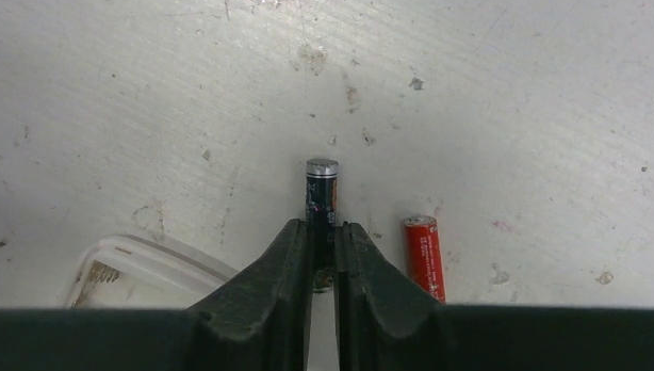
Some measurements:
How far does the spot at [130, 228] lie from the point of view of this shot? 0.150 m
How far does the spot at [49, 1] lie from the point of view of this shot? 0.135 m
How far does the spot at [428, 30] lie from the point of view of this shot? 0.140 m
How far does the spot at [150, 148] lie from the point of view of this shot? 0.145 m
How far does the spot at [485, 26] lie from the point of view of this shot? 0.140 m
